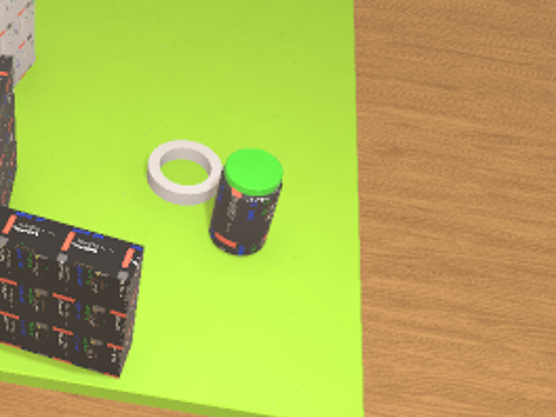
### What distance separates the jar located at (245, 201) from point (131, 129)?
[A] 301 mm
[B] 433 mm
A

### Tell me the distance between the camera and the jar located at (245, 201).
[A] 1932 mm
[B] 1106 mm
B

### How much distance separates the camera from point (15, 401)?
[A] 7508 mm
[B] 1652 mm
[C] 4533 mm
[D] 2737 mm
B

